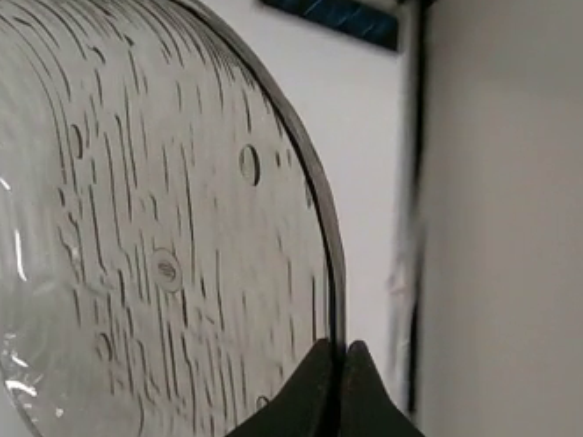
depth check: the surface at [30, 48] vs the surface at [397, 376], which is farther the surface at [397, 376]
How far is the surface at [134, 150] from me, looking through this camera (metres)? 0.177 m
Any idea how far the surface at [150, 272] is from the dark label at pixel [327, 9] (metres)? 0.331 m
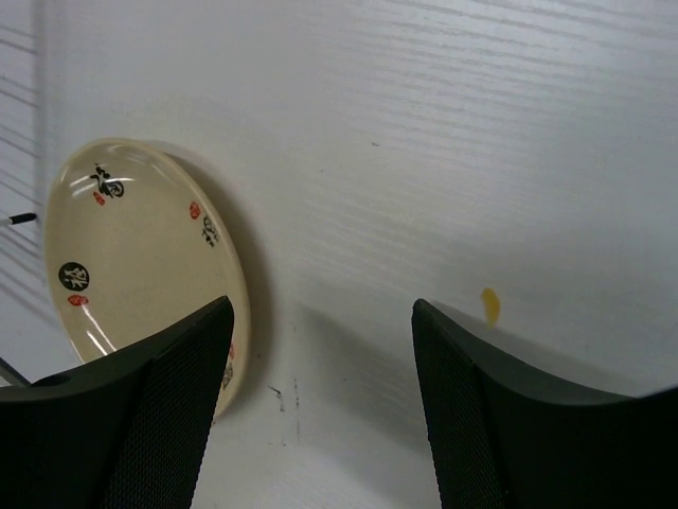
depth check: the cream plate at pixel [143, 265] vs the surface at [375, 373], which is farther the cream plate at pixel [143, 265]
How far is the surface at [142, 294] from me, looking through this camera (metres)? 0.231 m
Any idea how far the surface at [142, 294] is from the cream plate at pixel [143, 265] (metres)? 0.018 m
